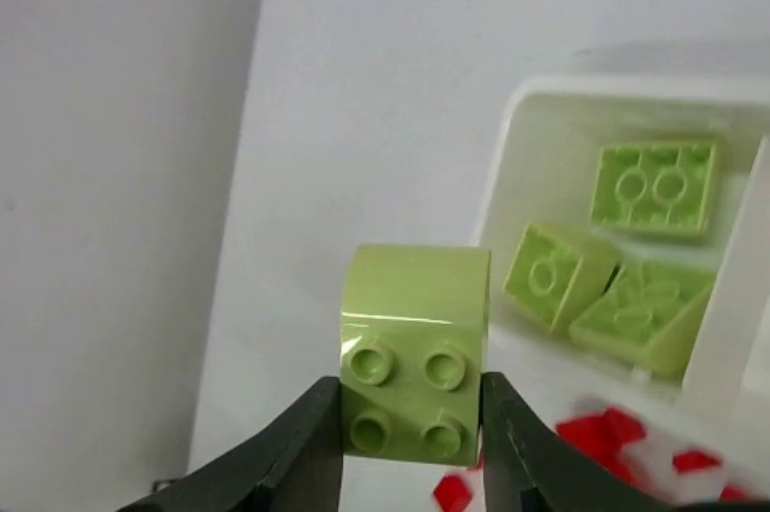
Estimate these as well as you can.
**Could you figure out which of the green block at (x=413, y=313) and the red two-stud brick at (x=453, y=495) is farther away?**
The red two-stud brick is more distant.

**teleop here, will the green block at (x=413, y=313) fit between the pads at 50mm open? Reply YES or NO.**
YES.

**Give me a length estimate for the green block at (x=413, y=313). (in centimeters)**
Approximately 4.9cm.

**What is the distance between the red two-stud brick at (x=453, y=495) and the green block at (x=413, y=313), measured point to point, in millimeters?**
Just about 206mm.

